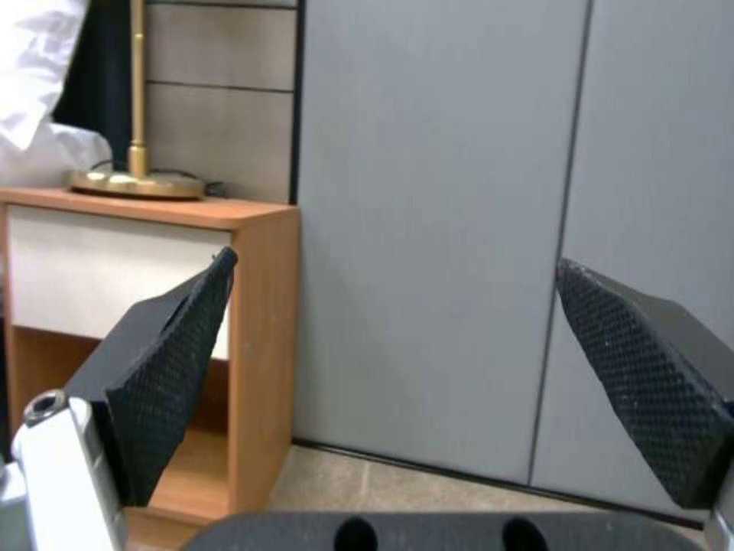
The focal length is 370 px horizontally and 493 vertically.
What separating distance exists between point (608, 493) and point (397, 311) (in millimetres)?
568

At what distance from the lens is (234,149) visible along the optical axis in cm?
88.7

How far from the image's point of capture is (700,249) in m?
0.771

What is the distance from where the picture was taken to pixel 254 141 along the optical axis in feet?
2.882

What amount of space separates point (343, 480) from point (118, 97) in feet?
2.767

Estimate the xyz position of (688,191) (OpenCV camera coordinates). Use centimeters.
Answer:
(66.2, -12.4, 76.6)

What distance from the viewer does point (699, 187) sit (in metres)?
0.762

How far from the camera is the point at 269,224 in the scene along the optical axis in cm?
67.5

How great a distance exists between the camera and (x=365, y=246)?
0.867 m

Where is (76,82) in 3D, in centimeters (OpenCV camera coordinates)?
(-67.8, -33.1, 86.7)

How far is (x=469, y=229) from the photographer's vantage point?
2.737 feet

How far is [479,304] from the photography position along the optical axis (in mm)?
846

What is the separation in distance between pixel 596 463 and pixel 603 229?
1.299ft

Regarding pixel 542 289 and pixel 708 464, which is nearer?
pixel 708 464

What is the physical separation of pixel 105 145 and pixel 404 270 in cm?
72.2

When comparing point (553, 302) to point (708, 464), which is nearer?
point (708, 464)

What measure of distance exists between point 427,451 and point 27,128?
91.8 centimetres

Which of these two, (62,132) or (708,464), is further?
(62,132)

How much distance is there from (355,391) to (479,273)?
355 mm

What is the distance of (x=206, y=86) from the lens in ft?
2.874

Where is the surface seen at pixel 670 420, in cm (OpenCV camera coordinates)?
(6.4, 2.3, 7.8)
